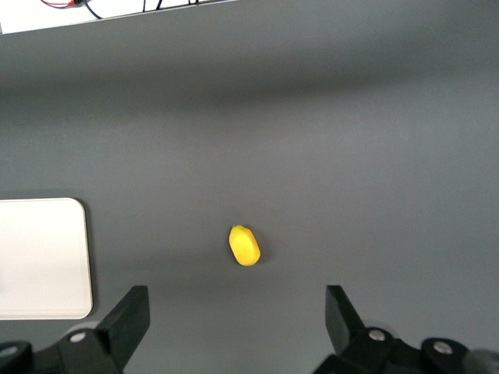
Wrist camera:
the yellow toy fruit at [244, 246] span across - 4.7 centimeters
